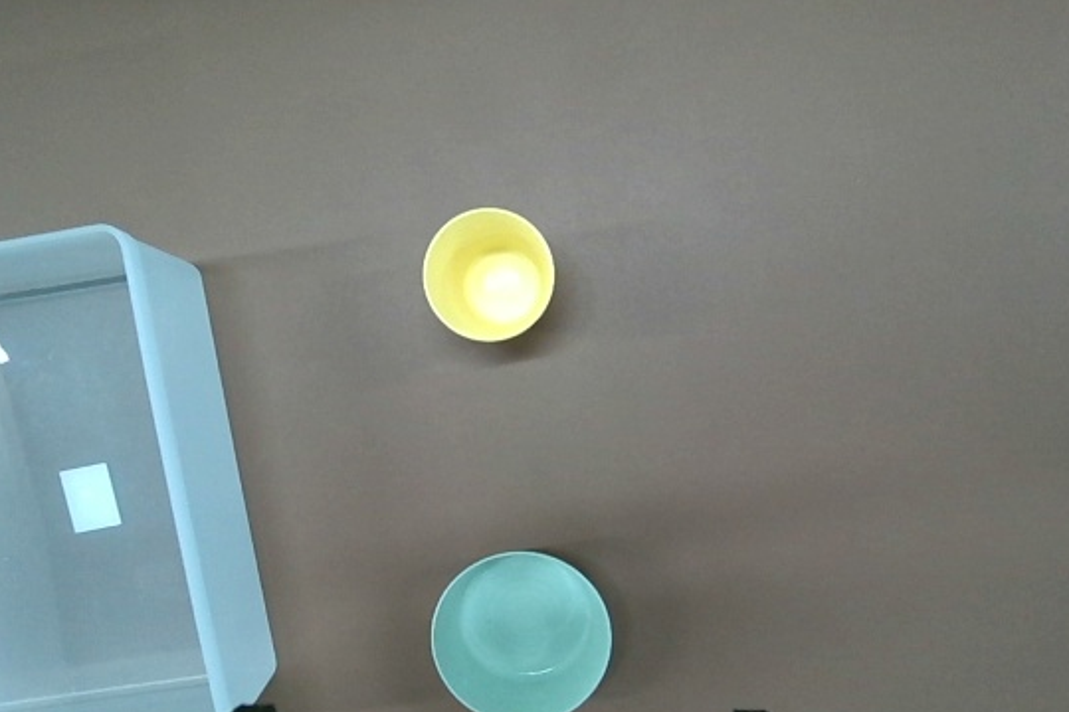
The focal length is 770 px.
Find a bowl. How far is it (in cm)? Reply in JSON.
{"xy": [521, 637], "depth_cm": 55.3}
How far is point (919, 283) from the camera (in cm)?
51.7
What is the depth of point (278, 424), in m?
0.538
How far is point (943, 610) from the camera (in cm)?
54.2
